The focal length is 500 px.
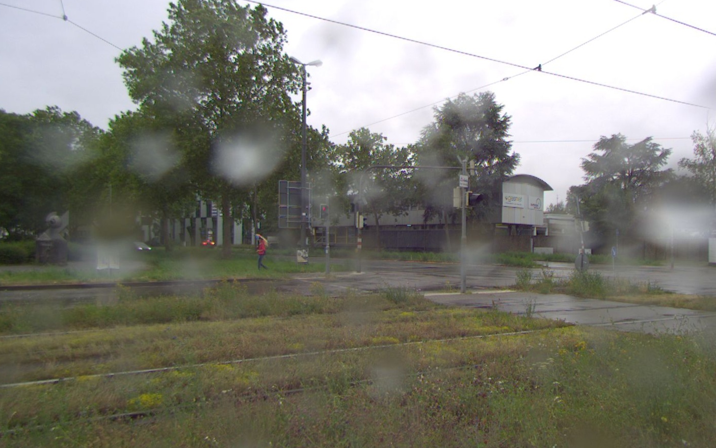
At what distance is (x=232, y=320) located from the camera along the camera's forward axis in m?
8.52

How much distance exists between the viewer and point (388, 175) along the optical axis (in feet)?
180

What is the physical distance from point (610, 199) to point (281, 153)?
110ft

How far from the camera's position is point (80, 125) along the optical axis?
69.2m

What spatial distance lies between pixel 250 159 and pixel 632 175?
61775mm

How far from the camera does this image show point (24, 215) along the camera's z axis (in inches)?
1872

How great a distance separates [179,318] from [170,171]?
111 ft

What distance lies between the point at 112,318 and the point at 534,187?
196 feet

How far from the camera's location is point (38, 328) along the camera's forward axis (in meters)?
7.77

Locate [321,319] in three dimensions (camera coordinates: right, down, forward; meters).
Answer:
(-0.61, 1.58, 8.72)

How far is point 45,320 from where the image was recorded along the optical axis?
28.4 ft

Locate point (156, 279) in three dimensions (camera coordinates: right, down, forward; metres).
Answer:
(-6.29, 1.68, 16.34)

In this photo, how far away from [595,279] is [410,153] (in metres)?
36.2

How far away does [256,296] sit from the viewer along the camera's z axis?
10501 mm

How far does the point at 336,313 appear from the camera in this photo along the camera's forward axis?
30.2 ft

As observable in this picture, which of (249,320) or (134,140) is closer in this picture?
(249,320)

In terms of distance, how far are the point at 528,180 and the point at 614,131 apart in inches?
976

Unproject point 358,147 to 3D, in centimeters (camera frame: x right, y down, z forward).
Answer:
(14, -905, 6224)

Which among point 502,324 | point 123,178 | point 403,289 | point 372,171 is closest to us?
point 502,324

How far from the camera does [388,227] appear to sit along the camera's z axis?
72948 millimetres

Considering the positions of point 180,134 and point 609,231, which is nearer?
point 180,134

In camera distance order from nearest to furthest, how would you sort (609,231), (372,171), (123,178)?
(123,178), (609,231), (372,171)

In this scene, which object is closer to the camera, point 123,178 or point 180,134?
point 180,134
